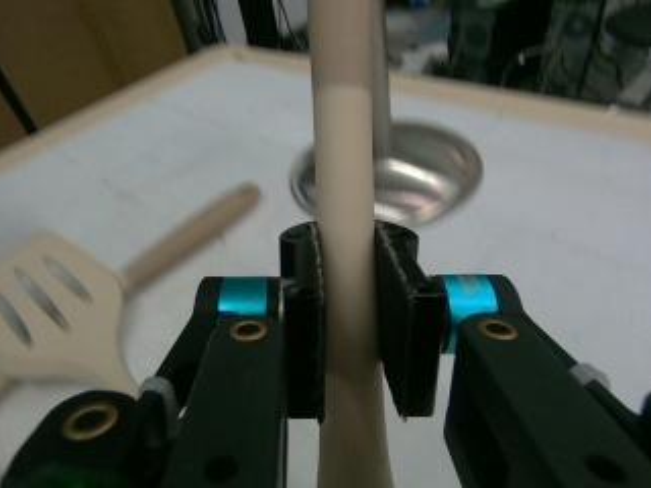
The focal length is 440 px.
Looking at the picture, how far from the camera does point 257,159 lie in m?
0.393

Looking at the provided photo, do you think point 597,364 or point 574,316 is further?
point 574,316

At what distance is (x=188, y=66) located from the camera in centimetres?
61.0

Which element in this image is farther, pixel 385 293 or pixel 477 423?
pixel 385 293

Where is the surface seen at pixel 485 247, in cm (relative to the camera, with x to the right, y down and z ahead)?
(9.7, 0.2, 27.7)

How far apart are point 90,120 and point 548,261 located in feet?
1.756

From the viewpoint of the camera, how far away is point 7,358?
232 mm

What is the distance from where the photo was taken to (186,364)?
6.7 centimetres

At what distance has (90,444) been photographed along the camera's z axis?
0.048 meters

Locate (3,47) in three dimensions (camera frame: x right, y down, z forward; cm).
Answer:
(-114.9, -70.1, 149.6)

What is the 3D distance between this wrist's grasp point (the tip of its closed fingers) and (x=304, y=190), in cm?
23.8

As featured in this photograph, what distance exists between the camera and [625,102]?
1486mm

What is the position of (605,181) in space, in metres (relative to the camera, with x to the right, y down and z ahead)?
(0.186, -0.041, 0.304)

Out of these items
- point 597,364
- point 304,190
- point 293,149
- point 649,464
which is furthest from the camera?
point 293,149

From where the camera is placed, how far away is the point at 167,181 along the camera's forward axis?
0.389 meters

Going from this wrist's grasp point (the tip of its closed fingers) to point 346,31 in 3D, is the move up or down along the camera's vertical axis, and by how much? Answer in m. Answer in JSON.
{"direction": "up", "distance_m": 0.052}

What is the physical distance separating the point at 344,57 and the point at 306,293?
5.3 cm

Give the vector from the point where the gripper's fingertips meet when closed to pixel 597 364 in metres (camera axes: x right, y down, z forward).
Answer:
(0.124, 0.050, 0.099)

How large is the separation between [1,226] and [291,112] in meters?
0.292

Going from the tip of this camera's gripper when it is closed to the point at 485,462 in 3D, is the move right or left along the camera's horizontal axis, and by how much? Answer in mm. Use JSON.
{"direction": "right", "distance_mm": 21}

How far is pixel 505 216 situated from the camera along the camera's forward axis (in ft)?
0.966

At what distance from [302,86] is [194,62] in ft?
0.716

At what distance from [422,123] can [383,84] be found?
94 mm

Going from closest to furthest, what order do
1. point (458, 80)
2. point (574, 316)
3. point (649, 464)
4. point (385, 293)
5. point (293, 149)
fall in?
point (649, 464) → point (385, 293) → point (574, 316) → point (293, 149) → point (458, 80)

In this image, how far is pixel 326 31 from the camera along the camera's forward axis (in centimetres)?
9.5

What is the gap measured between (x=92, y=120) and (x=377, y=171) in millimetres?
401

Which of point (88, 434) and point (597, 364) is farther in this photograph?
point (597, 364)
